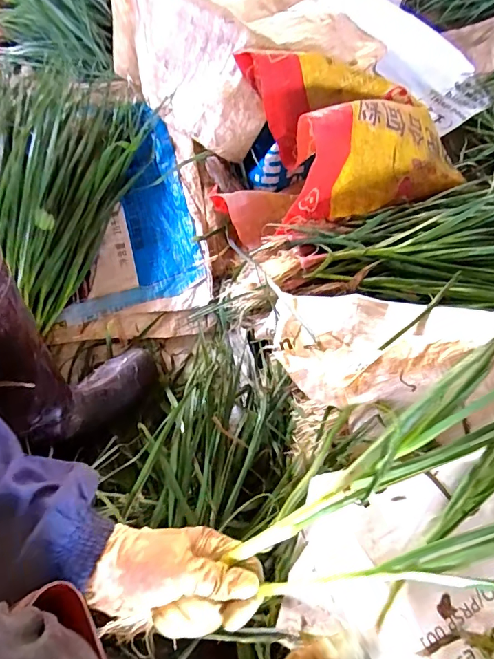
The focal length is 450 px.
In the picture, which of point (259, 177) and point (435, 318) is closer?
point (435, 318)

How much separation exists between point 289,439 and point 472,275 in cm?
35.0

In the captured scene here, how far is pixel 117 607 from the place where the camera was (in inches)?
12.45

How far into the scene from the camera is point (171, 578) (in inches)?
11.90

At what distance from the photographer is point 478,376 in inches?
18.05

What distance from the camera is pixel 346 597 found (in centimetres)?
47.5

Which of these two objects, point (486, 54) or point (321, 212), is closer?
point (321, 212)

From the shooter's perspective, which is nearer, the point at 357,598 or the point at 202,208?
the point at 357,598

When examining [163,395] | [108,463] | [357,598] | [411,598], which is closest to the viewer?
[411,598]

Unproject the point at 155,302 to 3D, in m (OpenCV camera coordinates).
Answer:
(-0.164, -0.049, 0.804)

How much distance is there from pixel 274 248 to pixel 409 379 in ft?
1.033

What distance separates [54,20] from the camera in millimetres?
1046

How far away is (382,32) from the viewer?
105.1 centimetres

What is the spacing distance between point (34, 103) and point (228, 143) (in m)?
0.376

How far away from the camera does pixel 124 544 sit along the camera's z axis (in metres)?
0.315

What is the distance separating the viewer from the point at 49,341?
30.75 inches

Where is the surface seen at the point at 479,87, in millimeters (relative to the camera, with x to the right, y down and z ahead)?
(529, -551, 1022)

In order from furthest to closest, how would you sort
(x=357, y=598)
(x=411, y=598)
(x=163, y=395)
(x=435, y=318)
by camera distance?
(x=163, y=395)
(x=435, y=318)
(x=357, y=598)
(x=411, y=598)

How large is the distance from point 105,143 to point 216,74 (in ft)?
0.802

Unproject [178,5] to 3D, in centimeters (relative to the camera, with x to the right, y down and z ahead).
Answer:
(-12.4, -58.6, 81.2)

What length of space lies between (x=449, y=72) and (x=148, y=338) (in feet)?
3.045

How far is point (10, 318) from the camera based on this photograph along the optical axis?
1.546ft

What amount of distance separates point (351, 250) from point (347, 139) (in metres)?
0.198
